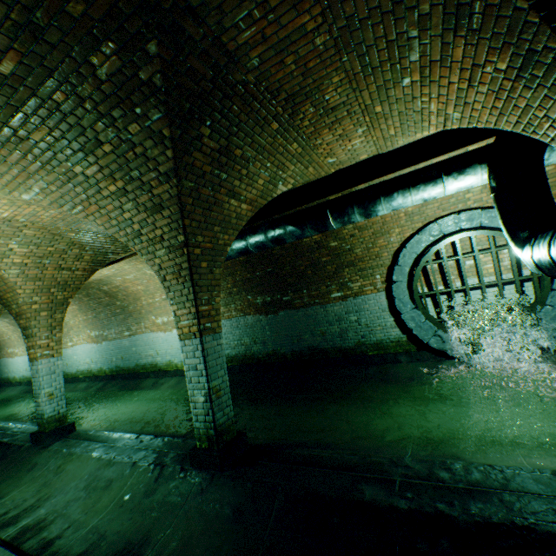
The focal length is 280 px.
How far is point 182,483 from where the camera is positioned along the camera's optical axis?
377 cm

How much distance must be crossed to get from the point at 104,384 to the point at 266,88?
14.6m

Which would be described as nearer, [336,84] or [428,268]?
[336,84]

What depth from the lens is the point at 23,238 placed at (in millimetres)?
5402

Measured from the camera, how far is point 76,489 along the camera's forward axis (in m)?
4.43

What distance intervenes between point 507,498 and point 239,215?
451cm

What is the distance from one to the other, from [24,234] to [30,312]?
1973 mm

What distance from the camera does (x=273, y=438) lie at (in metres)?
5.10

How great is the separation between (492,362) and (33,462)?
9.86 metres

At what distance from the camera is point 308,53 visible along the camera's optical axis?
105 inches

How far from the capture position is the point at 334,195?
21.3ft

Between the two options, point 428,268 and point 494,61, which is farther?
point 428,268

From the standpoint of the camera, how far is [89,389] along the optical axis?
515 inches

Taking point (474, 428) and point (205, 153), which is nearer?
point (205, 153)

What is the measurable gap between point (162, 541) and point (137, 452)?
2.06 metres

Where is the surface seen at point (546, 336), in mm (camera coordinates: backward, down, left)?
(-5793, 1222, -5585)

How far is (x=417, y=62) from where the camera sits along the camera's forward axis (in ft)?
8.98

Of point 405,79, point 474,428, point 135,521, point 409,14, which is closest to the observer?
point 409,14

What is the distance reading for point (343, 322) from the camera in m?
8.09

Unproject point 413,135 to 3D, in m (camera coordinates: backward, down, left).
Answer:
(-4.22, -2.16, -2.05)

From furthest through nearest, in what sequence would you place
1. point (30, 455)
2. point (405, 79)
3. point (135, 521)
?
point (30, 455) > point (135, 521) > point (405, 79)

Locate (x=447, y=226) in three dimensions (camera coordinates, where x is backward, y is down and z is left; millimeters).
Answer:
(-6438, -1197, -3933)

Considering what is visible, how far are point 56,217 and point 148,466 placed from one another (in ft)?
15.1
